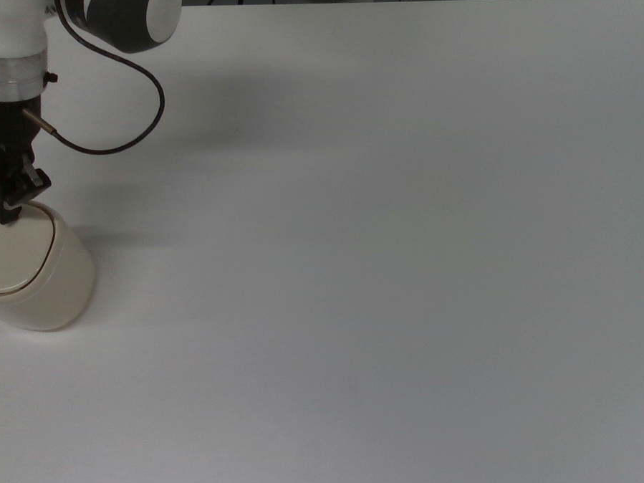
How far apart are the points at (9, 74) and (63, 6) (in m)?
0.086
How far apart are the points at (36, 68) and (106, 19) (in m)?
0.084
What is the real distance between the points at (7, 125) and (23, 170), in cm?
5.5
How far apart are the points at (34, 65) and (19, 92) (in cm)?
3.0
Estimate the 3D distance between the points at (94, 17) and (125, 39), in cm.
3.3
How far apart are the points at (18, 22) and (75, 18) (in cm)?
6.4
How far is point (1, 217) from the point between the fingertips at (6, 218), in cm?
1.6
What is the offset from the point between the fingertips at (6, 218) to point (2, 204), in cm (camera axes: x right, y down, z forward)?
1.0, -1.5, -2.5
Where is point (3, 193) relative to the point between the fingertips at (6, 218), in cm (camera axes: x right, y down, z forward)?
2.2, -2.6, -4.3
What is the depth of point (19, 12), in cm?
57.2
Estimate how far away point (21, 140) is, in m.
0.659
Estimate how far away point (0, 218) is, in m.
0.735
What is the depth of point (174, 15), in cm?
64.8
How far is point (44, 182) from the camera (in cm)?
68.6
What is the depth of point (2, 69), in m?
0.596
